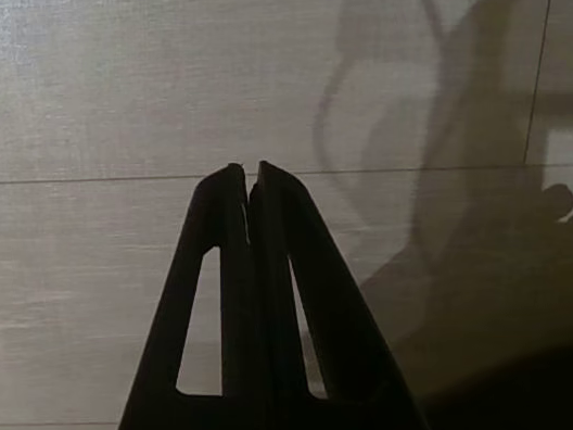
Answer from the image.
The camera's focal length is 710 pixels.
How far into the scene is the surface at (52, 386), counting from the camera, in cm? Roughly 50.2 cm from the viewpoint.
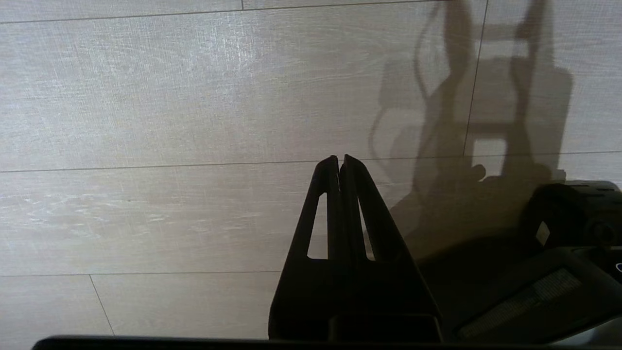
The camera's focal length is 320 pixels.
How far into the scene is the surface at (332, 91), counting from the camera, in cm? Roughly 41.1 cm from the viewpoint.
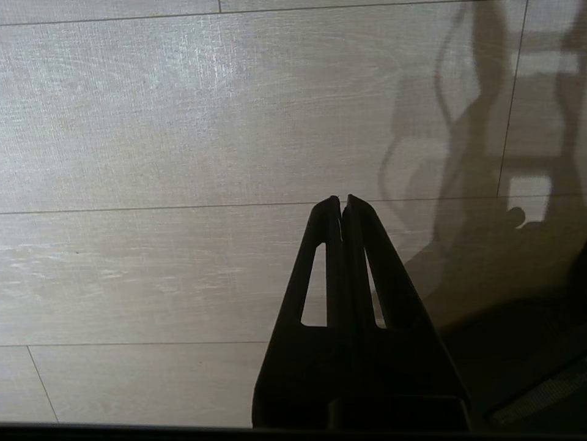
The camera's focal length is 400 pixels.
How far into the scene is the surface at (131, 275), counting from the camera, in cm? Roughly 50.5 cm from the viewpoint.
